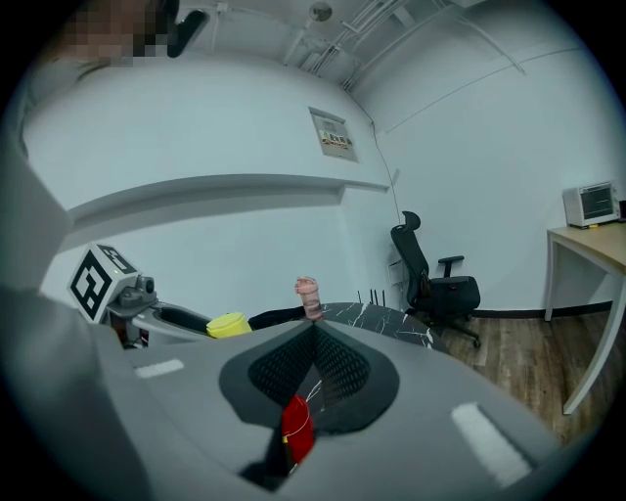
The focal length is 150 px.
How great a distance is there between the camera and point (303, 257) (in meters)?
0.984

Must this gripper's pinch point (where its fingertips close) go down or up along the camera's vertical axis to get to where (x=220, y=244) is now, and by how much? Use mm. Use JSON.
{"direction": "up", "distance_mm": 75}

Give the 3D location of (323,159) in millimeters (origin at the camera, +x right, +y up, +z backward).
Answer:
(61, 647, -976)

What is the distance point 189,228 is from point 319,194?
0.908 m

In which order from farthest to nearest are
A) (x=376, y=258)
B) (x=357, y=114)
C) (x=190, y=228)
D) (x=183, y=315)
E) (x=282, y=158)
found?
(x=357, y=114) → (x=376, y=258) → (x=282, y=158) → (x=190, y=228) → (x=183, y=315)

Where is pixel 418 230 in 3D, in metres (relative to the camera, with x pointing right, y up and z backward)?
(1.048, 0.180, -1.319)

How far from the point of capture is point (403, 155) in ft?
4.126

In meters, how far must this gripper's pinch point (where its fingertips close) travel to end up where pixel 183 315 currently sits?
0.178

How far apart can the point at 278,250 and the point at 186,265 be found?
1.716ft

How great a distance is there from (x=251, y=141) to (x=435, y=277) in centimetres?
189.5

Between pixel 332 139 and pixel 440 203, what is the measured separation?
1.142m

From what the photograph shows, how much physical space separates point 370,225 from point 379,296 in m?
0.622

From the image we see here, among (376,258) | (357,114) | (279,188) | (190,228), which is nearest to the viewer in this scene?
(190,228)

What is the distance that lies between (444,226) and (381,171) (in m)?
0.836

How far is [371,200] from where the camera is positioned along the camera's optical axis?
129.2 centimetres

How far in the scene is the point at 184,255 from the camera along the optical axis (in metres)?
0.616

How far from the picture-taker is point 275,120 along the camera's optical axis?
0.805 m

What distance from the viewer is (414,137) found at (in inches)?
43.53

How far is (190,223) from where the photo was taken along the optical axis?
0.648 m

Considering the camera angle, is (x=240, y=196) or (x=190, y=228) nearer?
(x=190, y=228)

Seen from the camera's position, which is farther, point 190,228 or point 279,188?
point 279,188

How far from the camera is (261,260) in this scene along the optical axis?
836 millimetres

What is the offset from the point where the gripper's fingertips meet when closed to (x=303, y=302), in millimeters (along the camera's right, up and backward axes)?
(-40, -178, -494)

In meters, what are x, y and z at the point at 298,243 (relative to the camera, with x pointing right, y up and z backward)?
(-0.107, 0.033, -0.978)

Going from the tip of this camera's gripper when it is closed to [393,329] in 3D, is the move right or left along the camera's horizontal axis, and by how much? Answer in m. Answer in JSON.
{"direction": "right", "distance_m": 0.244}

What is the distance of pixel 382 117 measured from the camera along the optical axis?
1.290 m

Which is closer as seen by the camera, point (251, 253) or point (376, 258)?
point (251, 253)
